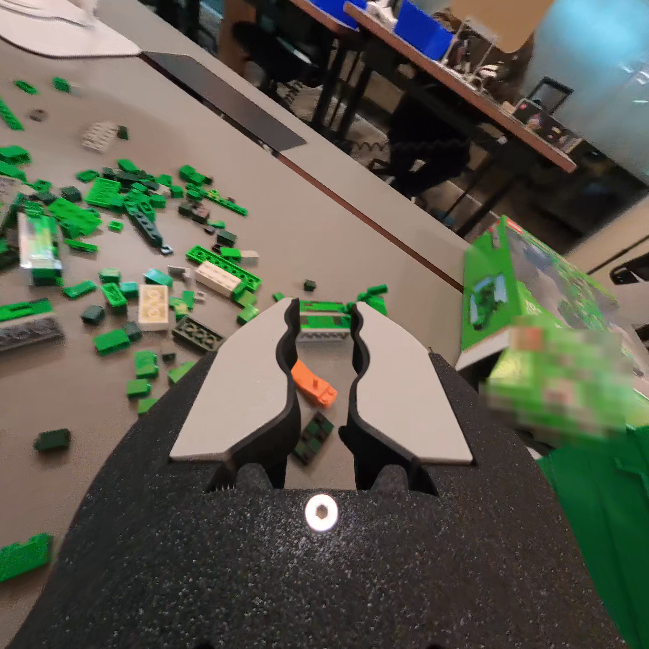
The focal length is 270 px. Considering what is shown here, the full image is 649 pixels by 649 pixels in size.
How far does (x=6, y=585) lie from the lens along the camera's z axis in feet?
0.351

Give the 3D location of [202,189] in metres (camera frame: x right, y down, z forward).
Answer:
(-0.129, -0.143, 0.289)

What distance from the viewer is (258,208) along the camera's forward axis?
1.019 ft

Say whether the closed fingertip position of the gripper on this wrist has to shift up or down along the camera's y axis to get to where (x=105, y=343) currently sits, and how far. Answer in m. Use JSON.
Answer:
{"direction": "down", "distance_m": 0.021}

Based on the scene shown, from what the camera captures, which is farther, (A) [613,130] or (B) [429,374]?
(A) [613,130]

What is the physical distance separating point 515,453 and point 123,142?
1.295 ft

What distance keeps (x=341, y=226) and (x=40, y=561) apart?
0.365m

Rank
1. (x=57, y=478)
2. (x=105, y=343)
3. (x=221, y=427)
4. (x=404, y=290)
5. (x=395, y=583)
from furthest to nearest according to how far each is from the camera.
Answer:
(x=404, y=290) > (x=105, y=343) > (x=57, y=478) > (x=221, y=427) > (x=395, y=583)

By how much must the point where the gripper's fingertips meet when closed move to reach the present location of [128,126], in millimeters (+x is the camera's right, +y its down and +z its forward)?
(-214, -206, 154)

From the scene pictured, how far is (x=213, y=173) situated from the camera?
1.025 feet

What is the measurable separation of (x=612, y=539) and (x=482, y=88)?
1867 mm

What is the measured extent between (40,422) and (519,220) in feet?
13.948

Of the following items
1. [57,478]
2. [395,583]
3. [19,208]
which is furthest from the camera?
[19,208]

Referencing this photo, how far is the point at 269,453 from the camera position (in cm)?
6.9

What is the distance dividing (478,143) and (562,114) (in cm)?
233.1

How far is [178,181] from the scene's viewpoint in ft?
0.924

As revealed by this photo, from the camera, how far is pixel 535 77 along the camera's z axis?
2.507 m

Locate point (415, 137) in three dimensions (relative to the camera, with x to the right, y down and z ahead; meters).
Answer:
(0.468, -0.958, 1.392)

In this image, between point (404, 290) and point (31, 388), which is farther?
point (404, 290)

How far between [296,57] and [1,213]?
7.916ft

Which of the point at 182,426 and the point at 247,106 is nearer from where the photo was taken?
the point at 182,426

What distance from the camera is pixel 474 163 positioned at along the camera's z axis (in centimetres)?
317.3

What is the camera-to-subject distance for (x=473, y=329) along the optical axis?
1.030 feet

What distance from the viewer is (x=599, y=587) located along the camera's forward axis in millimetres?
138

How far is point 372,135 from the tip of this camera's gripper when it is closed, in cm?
367.6

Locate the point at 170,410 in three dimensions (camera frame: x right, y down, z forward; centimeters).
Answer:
(-4.1, 2.3, 7.3)

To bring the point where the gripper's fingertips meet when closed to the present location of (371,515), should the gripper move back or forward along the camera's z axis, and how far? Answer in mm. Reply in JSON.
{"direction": "back", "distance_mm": 94}
